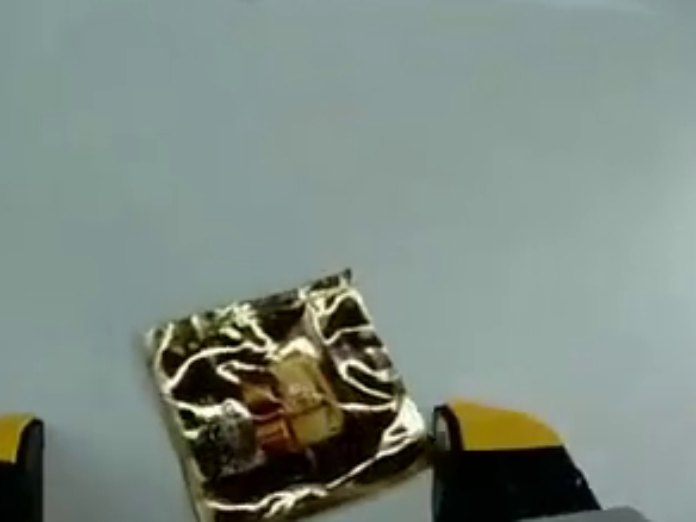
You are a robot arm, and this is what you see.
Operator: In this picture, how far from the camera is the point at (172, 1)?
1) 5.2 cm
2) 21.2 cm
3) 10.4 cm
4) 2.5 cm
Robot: 2)
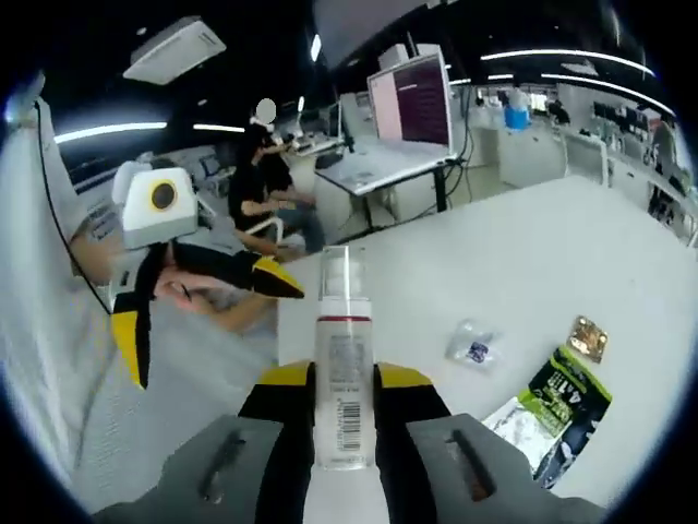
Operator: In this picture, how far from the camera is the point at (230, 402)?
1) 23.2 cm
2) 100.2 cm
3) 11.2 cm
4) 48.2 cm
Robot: 1)
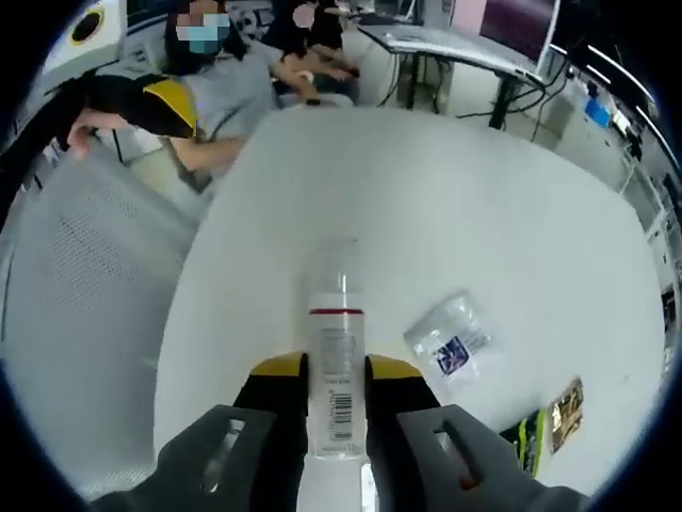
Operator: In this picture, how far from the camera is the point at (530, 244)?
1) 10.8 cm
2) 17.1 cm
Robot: 2)
